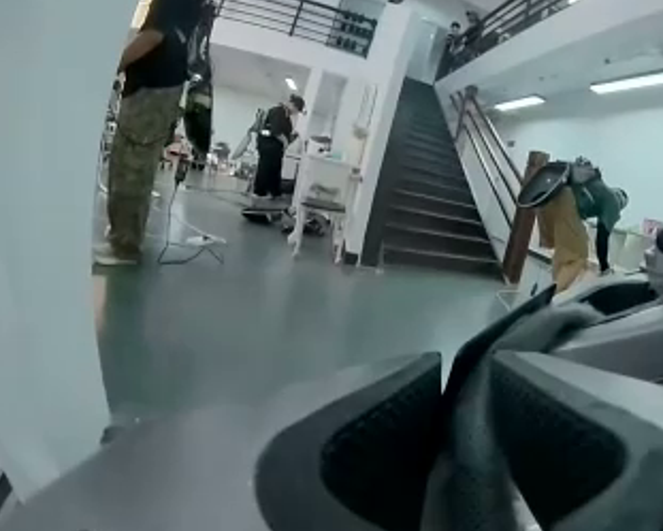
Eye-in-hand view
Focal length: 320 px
Prompt: distance camera the staircase located at (423, 192)
Measure in m.
Response: That's 3.2 metres.

Prompt: Which is at less depth: the spot at (604, 446) or the spot at (412, 210)?
Response: The spot at (604, 446) is closer to the camera.

Prompt: whats closer to the camera the spot at (286, 3) or the spot at (516, 180)
Response: It's the spot at (516, 180).

Prompt: dist the staircase located at (423, 192) to the spot at (580, 459)? Measure in m.
Response: It comes to 3.3 metres.

Prompt: Tell me which of the spot at (276, 325) and the spot at (580, 459) sits nearer to the lens.
Response: The spot at (580, 459) is closer to the camera.

Prompt: Give me the direct distance from the spot at (516, 180) to the spot at (276, 325). Measure in m.
Response: ~2.6 metres

Prompt: How far off is the spot at (303, 314) from whoever took this picture? Measure in m.
Response: It's about 1.7 metres away.

